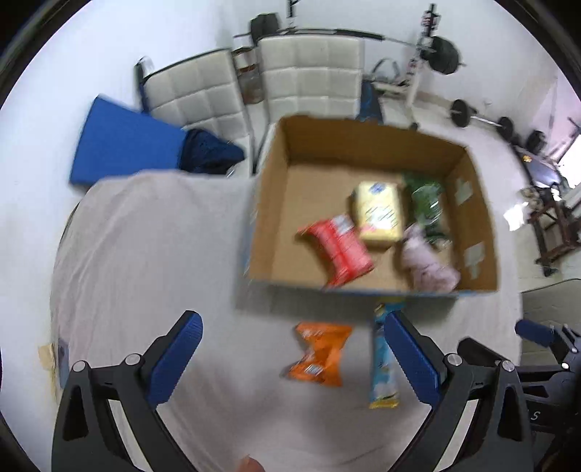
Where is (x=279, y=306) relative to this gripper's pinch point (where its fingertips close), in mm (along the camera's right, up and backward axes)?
(-19, -50, -172)

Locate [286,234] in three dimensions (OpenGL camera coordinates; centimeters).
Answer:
(-1.0, 1.7, -34.1)

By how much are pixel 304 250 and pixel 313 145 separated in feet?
0.594

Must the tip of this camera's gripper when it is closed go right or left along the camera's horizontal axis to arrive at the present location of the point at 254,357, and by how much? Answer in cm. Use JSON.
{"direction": "left", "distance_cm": 5.3}

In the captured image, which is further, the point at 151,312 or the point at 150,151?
the point at 150,151

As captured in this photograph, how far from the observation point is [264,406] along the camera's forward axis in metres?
0.249

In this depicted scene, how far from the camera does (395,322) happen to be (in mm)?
92

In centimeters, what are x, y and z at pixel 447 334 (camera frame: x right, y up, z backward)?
(24.1, -14.0, -26.6)

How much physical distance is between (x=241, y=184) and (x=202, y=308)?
22.0 centimetres

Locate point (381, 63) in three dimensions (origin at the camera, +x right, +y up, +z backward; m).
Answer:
(0.696, 1.433, -1.209)

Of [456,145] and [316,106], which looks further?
[316,106]

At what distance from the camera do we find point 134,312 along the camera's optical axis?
0.300 metres

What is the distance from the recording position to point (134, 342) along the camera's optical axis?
28.1 centimetres

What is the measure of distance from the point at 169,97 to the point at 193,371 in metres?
0.872

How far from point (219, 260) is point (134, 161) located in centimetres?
51.8

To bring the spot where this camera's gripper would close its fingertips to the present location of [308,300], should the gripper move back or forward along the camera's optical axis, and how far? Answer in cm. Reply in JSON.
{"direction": "forward", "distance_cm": 17.3}

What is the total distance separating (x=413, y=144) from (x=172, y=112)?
83.2 cm

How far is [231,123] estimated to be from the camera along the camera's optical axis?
2.517ft

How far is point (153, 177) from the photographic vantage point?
40.3cm

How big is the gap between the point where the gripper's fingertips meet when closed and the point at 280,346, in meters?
0.184

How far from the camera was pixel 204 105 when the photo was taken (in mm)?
679

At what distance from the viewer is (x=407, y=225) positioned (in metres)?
0.325

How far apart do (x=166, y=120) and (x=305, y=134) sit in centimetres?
69.8

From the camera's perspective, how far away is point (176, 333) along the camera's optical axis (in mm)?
79
